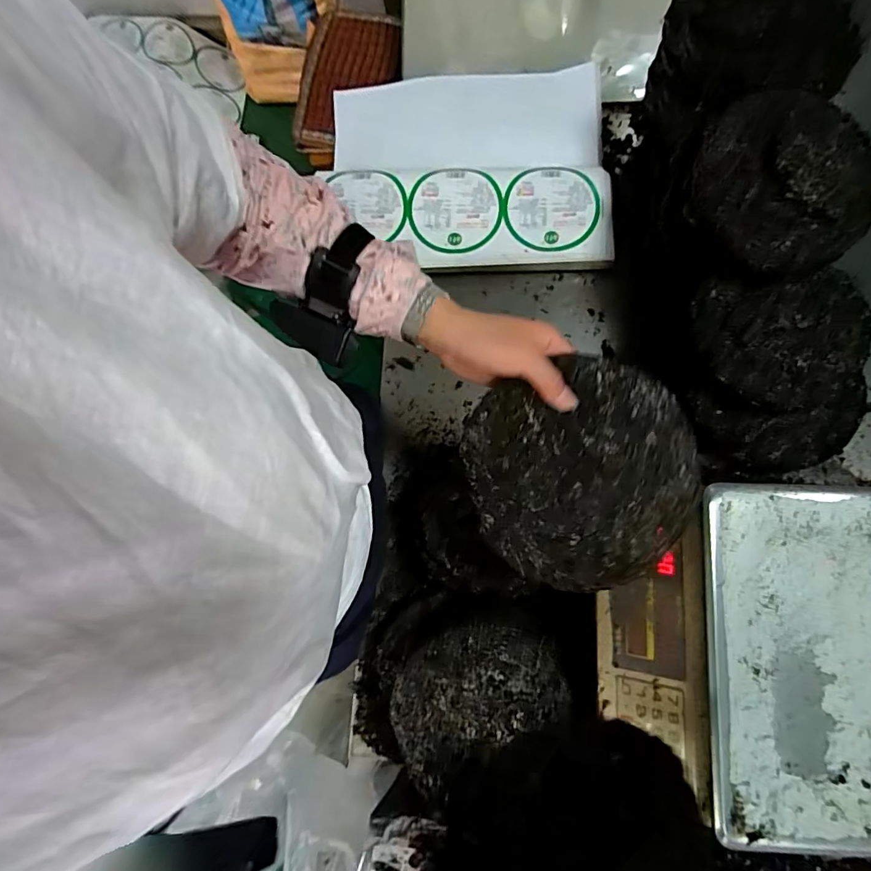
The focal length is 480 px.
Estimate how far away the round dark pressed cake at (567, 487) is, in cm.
42.0
